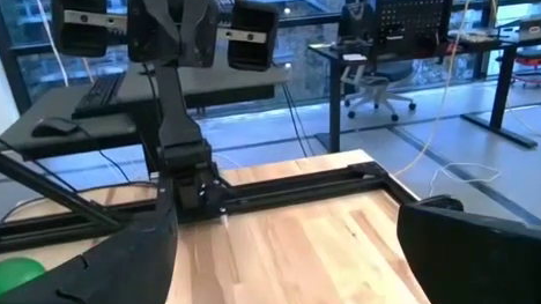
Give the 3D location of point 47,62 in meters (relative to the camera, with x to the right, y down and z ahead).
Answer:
(-1.952, -0.780, 3.170)

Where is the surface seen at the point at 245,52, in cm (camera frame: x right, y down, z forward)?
(-2.5, -9.7, 36.3)

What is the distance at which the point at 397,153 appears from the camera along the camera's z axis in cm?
286.3

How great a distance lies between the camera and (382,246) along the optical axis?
0.568 m

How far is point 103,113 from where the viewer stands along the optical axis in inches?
40.87

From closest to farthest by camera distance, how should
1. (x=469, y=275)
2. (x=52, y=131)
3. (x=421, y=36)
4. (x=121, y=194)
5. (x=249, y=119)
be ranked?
1. (x=469, y=275)
2. (x=121, y=194)
3. (x=52, y=131)
4. (x=421, y=36)
5. (x=249, y=119)

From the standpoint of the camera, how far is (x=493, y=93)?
400.7 cm

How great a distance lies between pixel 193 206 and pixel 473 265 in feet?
1.980

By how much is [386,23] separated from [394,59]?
0.750 feet

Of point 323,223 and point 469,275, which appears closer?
point 469,275

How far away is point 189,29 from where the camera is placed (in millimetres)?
302

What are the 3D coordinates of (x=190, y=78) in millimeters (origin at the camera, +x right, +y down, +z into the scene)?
(-237, -217, 1087)

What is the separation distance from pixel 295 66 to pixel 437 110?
144.7cm

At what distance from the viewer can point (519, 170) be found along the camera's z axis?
253.8 centimetres

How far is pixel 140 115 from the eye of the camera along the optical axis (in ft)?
3.078

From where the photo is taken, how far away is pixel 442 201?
2.018 feet

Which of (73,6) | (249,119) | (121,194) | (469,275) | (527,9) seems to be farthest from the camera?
(527,9)

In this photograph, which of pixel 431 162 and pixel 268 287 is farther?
pixel 431 162

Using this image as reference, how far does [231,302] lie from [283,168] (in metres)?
0.381

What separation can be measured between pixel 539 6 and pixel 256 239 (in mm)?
4811

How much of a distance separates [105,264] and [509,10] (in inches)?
193.28

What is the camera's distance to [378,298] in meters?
0.477

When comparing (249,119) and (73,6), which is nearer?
(73,6)
